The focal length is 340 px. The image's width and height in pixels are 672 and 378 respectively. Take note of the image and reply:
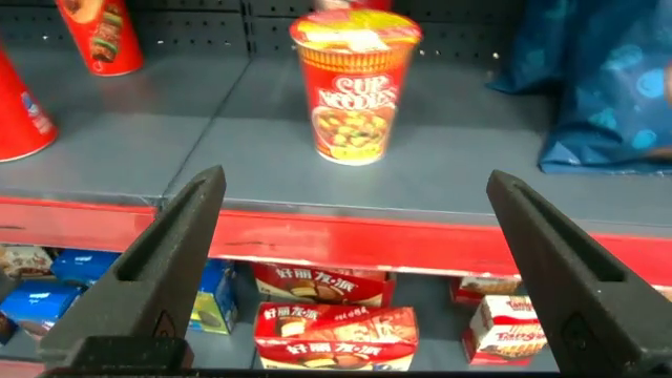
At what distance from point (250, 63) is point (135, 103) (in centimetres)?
15.4

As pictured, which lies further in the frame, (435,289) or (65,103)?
(435,289)

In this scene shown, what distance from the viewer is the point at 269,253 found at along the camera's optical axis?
273 millimetres

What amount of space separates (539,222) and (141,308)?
0.323ft

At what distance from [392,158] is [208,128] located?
18.6 cm

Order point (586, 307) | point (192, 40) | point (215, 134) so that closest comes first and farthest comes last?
point (586, 307)
point (215, 134)
point (192, 40)

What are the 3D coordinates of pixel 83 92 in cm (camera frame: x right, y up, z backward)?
(-29.7, 11.4, -40.6)

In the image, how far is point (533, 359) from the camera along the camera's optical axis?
0.571 metres

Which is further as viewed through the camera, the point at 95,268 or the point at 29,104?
the point at 95,268

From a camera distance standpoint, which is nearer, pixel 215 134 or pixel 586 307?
pixel 586 307

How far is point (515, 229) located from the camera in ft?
0.345

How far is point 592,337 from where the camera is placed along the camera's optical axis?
7.3cm

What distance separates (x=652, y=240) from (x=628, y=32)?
159mm

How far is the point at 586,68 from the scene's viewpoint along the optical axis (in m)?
0.293

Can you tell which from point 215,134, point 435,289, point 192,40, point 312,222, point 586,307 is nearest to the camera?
point 586,307

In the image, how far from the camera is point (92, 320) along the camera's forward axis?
0.216 ft

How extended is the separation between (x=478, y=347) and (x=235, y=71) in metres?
0.538

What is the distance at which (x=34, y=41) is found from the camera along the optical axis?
0.500 metres

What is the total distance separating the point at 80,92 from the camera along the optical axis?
0.406 meters

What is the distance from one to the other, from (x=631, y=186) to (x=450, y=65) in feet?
0.864

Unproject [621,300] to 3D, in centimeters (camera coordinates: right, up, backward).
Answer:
(5.9, -2.3, -7.2)

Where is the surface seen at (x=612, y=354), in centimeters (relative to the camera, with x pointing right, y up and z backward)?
(5.4, -3.2, -6.8)

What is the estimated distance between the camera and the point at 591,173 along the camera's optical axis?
0.297 meters
